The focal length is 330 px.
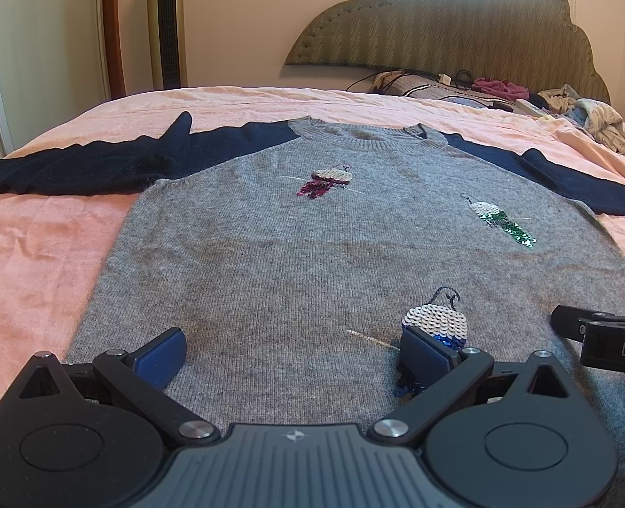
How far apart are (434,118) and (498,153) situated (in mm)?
151

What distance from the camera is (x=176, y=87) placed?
1022mm

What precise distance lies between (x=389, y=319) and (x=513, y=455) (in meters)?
0.116

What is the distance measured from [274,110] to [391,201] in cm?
29.6

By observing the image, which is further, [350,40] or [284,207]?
[350,40]

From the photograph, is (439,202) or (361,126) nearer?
(439,202)

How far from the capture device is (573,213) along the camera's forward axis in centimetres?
27.1

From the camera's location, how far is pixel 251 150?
33.1 cm

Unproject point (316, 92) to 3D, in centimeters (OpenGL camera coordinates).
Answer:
(1.1, 31.9, -60.4)

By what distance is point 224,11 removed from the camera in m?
1.033

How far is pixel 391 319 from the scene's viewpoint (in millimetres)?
162

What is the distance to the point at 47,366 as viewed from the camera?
0.069 metres

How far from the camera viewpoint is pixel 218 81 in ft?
3.983

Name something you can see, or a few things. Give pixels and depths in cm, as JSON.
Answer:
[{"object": "sweater", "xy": [281, 258], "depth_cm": 19.4}, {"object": "pink bedspread", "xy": [24, 267], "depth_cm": 16.9}, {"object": "headboard", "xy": [445, 27], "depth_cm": 112.7}, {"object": "sleeve", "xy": [77, 169], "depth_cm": 27.7}]

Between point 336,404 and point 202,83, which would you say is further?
point 202,83

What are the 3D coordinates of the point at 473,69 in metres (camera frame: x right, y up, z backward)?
(0.772, 0.858, -1.255)

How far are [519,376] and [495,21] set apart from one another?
67.55 inches

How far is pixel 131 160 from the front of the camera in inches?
11.06
